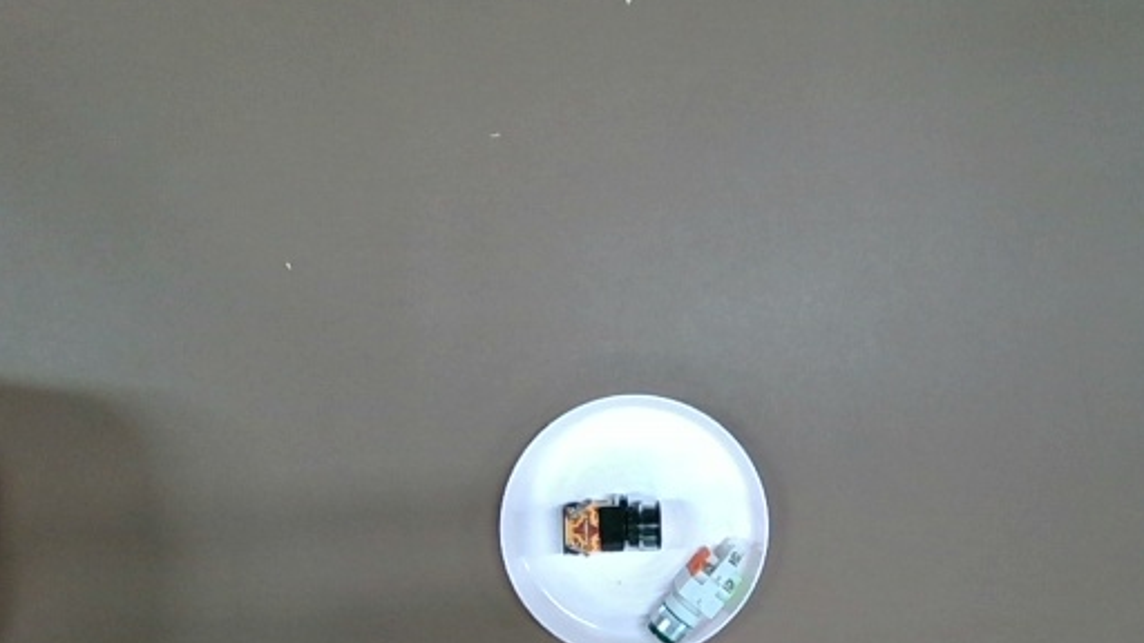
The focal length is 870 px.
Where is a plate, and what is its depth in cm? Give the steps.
Location: (642, 447)
Edge pixels: (501, 528), (767, 528)
Size in the image = 767 - 501 = 266 px
Real size ≈ 18.4 cm
Depth = focal length * real size / size in the image = 870 * 18.4 / 266 = 60.2 cm
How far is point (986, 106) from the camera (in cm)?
60.0
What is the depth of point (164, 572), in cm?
60.3
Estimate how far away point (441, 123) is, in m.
0.588
